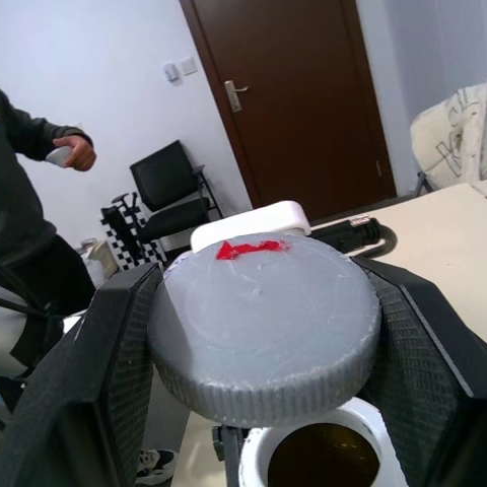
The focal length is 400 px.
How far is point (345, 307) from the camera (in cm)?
7.7
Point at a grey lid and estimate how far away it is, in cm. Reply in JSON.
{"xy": [263, 337], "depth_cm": 7.4}
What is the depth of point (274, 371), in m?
0.068
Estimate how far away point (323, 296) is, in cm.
8.0
